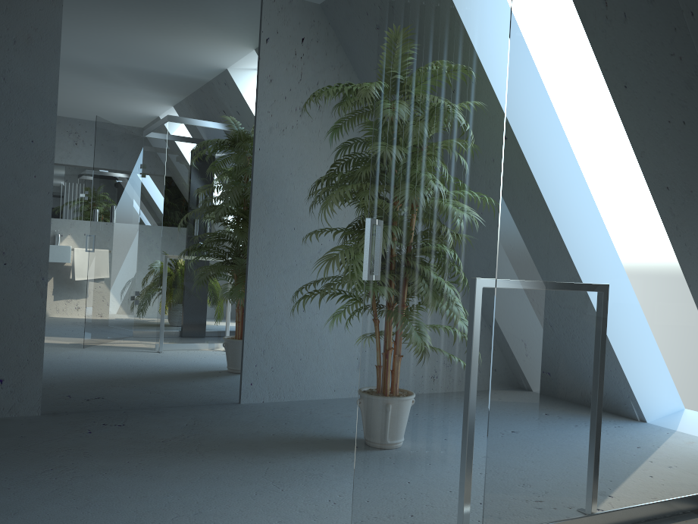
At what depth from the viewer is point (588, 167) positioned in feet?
4.71

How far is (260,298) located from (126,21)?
1732mm

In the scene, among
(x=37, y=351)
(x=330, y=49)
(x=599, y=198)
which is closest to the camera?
(x=599, y=198)

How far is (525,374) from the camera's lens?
1.48 meters

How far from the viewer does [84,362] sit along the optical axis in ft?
11.9

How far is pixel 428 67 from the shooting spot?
5.26 feet

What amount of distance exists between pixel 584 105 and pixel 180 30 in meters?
2.98

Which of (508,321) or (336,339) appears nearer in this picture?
(508,321)

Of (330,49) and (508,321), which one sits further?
(330,49)

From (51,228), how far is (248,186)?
3.69 feet

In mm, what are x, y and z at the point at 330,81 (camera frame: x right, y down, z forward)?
(-120, -1149, 4285)

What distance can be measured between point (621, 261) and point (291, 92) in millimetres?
3092

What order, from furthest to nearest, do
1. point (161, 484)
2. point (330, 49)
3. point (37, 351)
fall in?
point (330, 49)
point (37, 351)
point (161, 484)

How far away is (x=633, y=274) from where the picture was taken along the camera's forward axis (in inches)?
54.8

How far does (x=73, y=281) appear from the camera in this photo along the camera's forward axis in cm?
360

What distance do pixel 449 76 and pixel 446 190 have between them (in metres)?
0.27

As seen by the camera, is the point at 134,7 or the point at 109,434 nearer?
the point at 109,434

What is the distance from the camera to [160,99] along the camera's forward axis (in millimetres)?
3796

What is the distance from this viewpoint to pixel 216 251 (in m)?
3.97

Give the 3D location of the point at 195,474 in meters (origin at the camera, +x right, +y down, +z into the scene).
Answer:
(-0.62, 0.86, 2.72)

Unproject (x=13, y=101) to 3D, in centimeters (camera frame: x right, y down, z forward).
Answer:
(-171, -82, 343)

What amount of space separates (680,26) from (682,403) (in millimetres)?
761

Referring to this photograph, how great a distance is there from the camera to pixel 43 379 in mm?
3545
